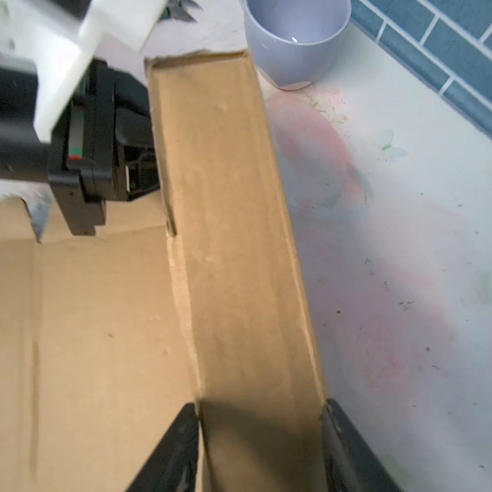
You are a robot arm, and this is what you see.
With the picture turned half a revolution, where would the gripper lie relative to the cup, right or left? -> right
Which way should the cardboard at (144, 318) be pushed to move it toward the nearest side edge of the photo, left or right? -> left
